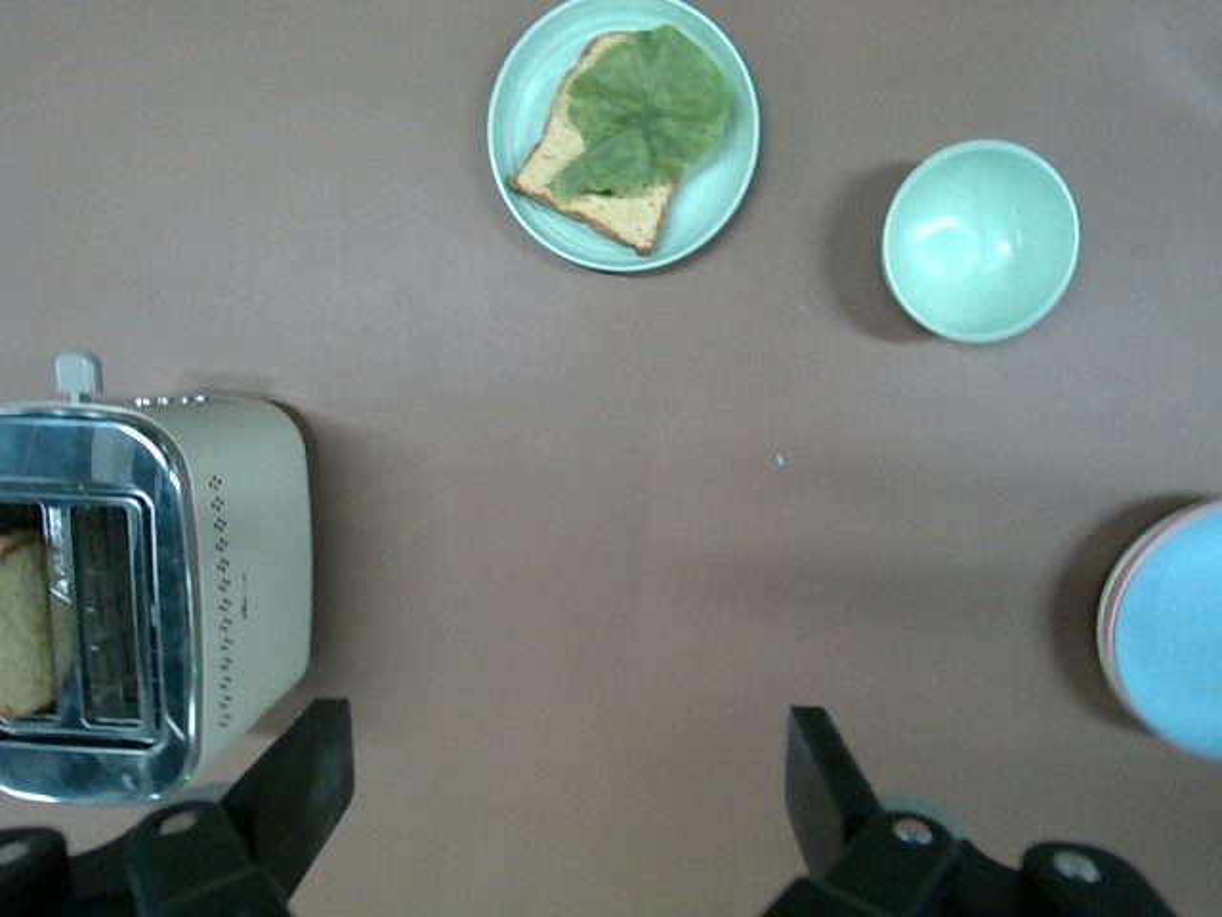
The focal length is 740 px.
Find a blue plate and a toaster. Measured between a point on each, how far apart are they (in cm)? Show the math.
Blue plate: pixel (1180, 642), depth ~ 57.6 cm
Toaster: pixel (245, 574), depth ~ 49.7 cm
Gap in the image plane ~ 69.7 cm
Depth gap = 57.6 - 49.7 = 7.9 cm
Total distance = sqrt(gap in the image plane**2 + depth gap**2) = sqrt(69.7**2 + 7.9**2) = 70.1 cm
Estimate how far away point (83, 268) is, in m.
0.591
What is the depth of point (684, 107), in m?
0.533
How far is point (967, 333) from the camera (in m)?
0.547
